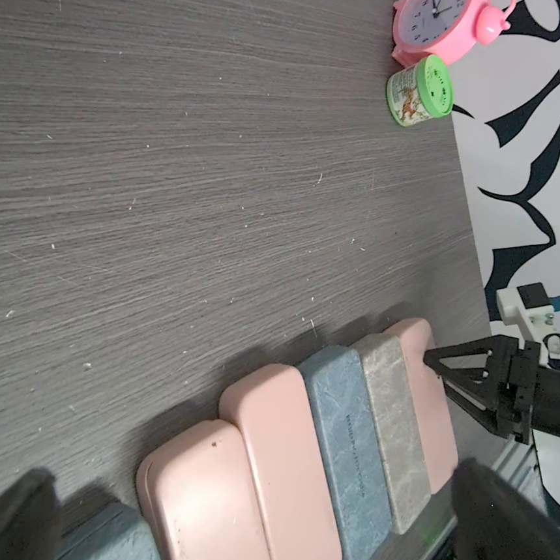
Input: Is the green-lidded jar at (418, 88)'s width under 50 mm? Answer yes or no.
Output: no
Input: distance from camera to the pink alarm clock at (449, 15)?
Output: approx. 510 mm
Input: Which one is deeper in the image, the pink case at (262, 406) or the green-lidded jar at (418, 88)?
Output: the green-lidded jar
Input: What is the distance between the green-lidded jar at (418, 88) and the pink case at (262, 406), measured point to point?
Output: approx. 384 mm
